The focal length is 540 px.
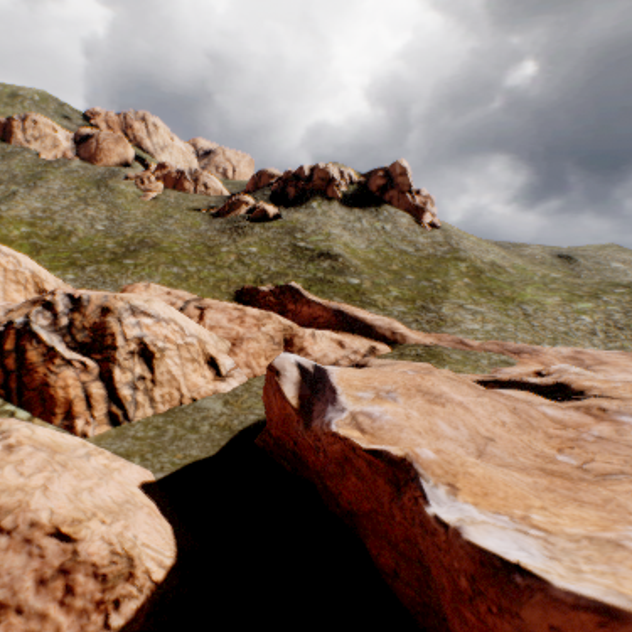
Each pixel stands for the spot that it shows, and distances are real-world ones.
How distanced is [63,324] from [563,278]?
174 feet

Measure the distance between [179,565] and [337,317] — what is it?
2655cm

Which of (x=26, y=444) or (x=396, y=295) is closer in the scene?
(x=26, y=444)

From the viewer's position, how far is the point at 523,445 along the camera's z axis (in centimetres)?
1836

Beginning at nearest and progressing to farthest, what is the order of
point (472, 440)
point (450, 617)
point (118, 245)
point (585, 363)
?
1. point (450, 617)
2. point (472, 440)
3. point (585, 363)
4. point (118, 245)

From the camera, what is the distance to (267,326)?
37.4m

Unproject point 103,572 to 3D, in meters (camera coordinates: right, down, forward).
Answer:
(-6.77, 8.17, 15.92)

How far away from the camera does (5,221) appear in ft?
200

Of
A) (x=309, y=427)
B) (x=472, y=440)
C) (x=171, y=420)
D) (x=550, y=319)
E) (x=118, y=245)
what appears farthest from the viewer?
(x=118, y=245)

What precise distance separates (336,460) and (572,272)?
68.9 metres

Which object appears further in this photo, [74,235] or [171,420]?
[74,235]

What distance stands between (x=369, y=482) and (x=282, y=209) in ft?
214

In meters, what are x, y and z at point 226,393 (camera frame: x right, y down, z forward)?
(-5.54, 4.80, 32.21)

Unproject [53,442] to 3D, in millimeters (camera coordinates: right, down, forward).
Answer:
(-11130, 5352, 21374)

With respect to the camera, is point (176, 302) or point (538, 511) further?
point (176, 302)

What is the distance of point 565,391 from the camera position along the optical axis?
25.7m

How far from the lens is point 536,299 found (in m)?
54.0

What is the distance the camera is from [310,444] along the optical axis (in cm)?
1898

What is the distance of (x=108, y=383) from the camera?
27796 mm

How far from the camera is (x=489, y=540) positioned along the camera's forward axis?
1014cm

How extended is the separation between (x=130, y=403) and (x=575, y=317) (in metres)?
39.0

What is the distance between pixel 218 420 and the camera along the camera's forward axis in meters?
28.8

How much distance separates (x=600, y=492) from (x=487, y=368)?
871 inches
